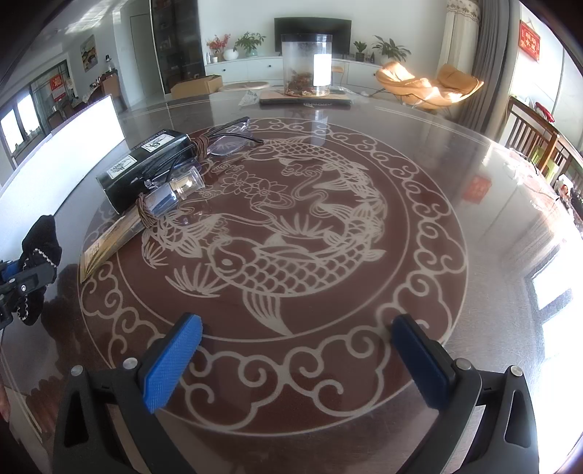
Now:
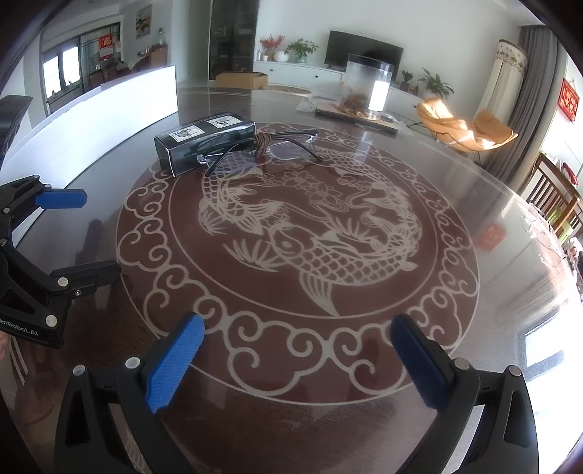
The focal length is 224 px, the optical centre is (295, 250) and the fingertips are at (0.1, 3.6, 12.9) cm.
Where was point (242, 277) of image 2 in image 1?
[185, 309]
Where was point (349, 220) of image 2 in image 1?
[296, 216]
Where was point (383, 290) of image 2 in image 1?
[343, 292]
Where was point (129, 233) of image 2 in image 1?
[87, 283]
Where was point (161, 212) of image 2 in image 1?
[111, 254]
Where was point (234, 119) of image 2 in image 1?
[167, 137]
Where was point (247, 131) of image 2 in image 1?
[183, 144]
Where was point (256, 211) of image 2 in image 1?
[194, 231]
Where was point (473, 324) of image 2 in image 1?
[465, 305]
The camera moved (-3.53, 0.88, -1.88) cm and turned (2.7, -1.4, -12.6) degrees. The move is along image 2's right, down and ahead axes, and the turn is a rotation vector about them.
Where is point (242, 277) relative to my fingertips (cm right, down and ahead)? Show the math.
Same point in image 1: (185, 309)
Lens distortion: too large to triangulate
Estimated depth ≈ 13.7 cm
Right of the camera = (x - centre x) · depth / focal length = (242 - 295) · 13.7 / 224 = -3.2 cm
Down from the camera = (y - centre y) · depth / focal length = (277 - 250) · 13.7 / 224 = 1.7 cm
Offset = (right, down, depth) - fingertips = (-3.2, 1.7, 13.7) - (0.1, 3.6, 12.9) = (-3.3, -1.9, 0.8) cm
Between the fingers? maybe
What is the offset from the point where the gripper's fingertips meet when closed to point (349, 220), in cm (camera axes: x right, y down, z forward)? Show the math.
Same point in image 1: (296, 216)
Lens distortion: small
With the camera's turn undone = (296, 216) rotated by (-2.7, 1.4, 12.6) degrees = (308, 228)
Shift in x = 308 - 349 = -41 px
Pixels from centre = 308 - 295 = 13 px
Depth = (focal length · move right - pixels from centre · move ahead) / shift = (224 · (-3.53) - 13 · (-1.88)) / (-41) = (-790.72 - (-24.44)) / (-41) = -766.28 / (-41) = 18.7 cm
Right of the camera = (x - centre x) · depth / focal length = (349 - 295) · 18.7 / 224 = 4.5 cm
Down from the camera = (y - centre y) · depth / focal length = (220 - 250) · 18.7 / 224 = -2.5 cm
Offset = (right, down, depth) - fingertips = (4.5, -2.5, 18.7) - (0.1, 3.6, 12.9) = (4.4, -6.1, 5.8) cm
Between the fingers? no
